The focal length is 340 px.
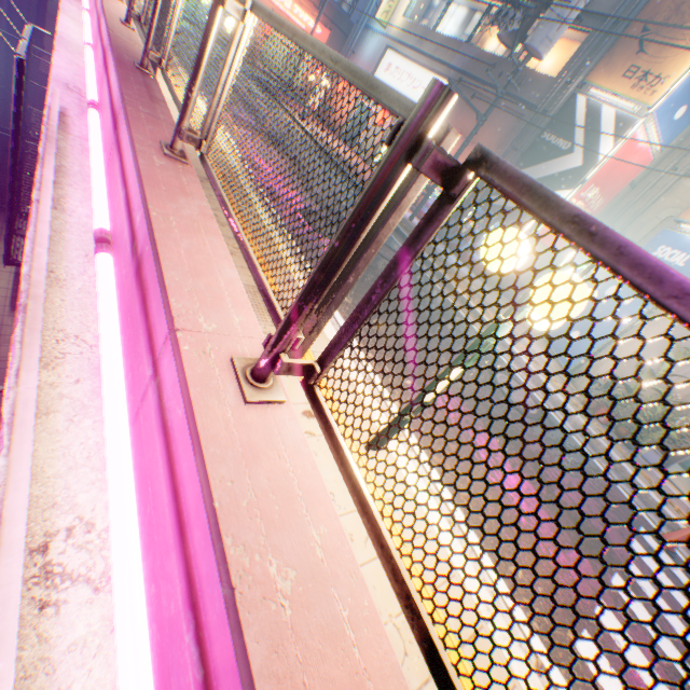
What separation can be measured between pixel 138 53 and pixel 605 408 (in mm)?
11295

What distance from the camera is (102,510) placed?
160 cm

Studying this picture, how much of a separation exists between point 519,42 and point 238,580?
15.7 m

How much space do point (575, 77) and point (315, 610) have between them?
57.8ft

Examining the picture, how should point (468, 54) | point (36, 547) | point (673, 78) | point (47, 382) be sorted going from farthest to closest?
point (468, 54) → point (673, 78) → point (47, 382) → point (36, 547)

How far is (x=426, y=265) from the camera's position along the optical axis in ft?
36.1

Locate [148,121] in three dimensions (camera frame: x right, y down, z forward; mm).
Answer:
(-1828, -2078, 3205)

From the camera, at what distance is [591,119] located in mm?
11805

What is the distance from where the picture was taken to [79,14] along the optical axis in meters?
7.64

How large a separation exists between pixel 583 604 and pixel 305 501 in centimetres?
421

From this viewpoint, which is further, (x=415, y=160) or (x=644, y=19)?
(x=644, y=19)

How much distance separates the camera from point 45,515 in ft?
4.83

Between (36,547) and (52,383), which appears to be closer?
(36,547)

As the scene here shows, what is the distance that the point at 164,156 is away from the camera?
112 inches

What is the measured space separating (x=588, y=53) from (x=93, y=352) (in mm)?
17361

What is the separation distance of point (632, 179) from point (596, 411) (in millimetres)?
10384

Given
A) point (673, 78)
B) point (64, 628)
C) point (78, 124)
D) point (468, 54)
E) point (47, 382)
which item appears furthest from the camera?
point (468, 54)

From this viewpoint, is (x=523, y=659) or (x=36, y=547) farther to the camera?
(x=36, y=547)

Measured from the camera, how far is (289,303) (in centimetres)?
432

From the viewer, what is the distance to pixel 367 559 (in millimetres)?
2430

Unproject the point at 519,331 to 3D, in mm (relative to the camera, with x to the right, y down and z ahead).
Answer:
(5457, -422, 10812)

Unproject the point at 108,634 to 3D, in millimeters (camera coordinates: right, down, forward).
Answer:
(-913, 1117, 1331)

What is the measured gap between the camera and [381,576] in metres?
2.39
